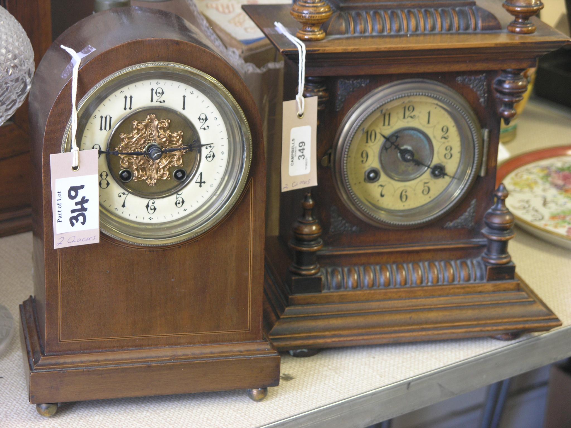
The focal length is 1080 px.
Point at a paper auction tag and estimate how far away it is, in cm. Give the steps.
Location: (75, 199)
Edge pixels: (76, 245), (79, 151)
Apparent size = sqrt((79 - 76)^2 + (245 - 151)^2) = 94 px
Physical size: about 6.7 cm
Depth = focal length * physical size / apparent size = 1080 * 6.7 / 94 = 77.0 cm
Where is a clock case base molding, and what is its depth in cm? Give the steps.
Location: (396, 311)
Edge pixels: (264, 308), (561, 322)
Apparent size = sqrt((561 - 264)^2 + (322 - 308)^2) = 297 px
Physical size: about 25.7 cm
Depth = focal length * physical size / apparent size = 1080 * 25.7 / 297 = 93.5 cm
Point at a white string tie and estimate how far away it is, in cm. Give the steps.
Location: (74, 106)
Edge pixels: (72, 49), (75, 170)
Apparent size = sqrt((75 - 72)^2 + (170 - 49)^2) = 121 px
Physical size: about 8.5 cm
Depth = focal length * physical size / apparent size = 1080 * 8.5 / 121 = 75.9 cm
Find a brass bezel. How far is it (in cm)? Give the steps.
Location: (224, 188)
Edge pixels: (172, 63), (184, 240)
Apparent size = sqrt((184 - 172)^2 + (240 - 63)^2) = 177 px
Physical size: about 13.1 cm
Depth = focal length * physical size / apparent size = 1080 * 13.1 / 177 = 79.9 cm
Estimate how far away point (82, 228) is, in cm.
77.3
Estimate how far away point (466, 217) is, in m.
0.961
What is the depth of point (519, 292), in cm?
96.0
